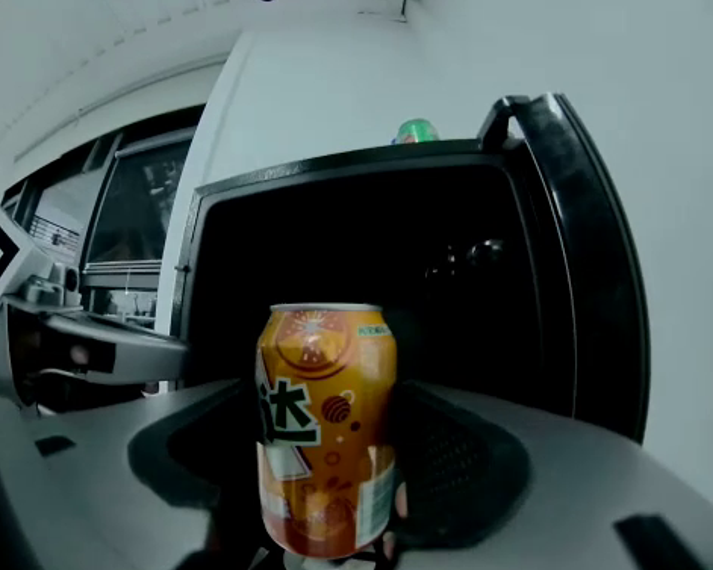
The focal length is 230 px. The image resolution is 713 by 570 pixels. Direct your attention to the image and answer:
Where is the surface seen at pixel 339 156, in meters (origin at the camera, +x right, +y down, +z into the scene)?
(-0.014, -0.123, 0.199)

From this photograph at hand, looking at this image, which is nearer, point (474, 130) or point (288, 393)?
point (288, 393)

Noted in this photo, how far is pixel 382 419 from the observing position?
0.086 m

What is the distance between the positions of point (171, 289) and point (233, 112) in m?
0.724

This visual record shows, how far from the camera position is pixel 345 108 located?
705 millimetres

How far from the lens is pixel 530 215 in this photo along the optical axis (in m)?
0.164

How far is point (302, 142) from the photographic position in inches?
26.17

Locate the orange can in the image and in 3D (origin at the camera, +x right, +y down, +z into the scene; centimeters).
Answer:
(327, 434), at (-0.9, 5.5, 7.6)

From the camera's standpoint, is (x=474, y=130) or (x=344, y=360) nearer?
(x=344, y=360)

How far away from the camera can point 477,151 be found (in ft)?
0.584

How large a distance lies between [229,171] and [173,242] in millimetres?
298

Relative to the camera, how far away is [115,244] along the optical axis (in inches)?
31.71

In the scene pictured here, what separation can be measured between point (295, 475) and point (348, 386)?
43mm

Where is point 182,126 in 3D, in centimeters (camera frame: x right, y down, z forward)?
(-100.3, -94.0, 93.3)

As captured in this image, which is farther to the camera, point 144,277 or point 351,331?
point 144,277

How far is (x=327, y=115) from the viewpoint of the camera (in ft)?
2.275

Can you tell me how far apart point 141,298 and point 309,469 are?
118.3cm

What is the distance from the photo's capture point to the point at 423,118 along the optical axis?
0.716 m
